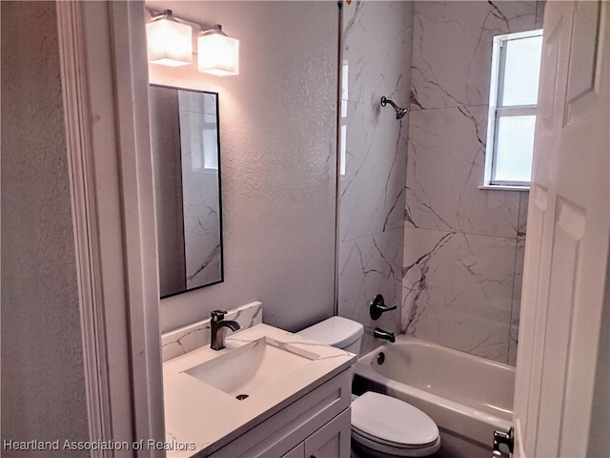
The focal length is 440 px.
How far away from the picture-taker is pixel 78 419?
2.59ft

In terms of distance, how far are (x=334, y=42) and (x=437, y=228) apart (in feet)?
4.48

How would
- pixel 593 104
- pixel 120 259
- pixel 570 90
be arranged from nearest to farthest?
pixel 593 104 → pixel 570 90 → pixel 120 259

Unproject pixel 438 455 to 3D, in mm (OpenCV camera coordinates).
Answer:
(707, 1195, 2324)

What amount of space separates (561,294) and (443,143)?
2389mm

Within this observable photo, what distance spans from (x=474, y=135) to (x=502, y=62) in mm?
453

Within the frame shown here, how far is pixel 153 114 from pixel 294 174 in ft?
2.37

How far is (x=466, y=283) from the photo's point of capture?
9.25ft

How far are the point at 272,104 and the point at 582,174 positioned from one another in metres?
1.55

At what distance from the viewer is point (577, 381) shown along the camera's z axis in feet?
1.39

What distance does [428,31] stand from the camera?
274 cm

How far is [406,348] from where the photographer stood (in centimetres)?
298

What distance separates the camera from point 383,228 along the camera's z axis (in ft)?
9.13

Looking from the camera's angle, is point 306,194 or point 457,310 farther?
point 457,310

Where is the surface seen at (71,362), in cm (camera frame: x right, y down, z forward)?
(-41, 23, 78)

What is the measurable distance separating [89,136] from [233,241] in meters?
1.15

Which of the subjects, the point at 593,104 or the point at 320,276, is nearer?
the point at 593,104

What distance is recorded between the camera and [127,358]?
0.76 metres

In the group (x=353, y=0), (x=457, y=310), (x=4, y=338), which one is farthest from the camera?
(x=457, y=310)

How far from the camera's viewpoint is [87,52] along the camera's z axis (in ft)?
2.12

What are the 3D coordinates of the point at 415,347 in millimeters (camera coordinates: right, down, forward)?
(748, 806, 2990)

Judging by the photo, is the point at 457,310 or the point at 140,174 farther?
the point at 457,310

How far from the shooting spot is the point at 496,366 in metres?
2.72
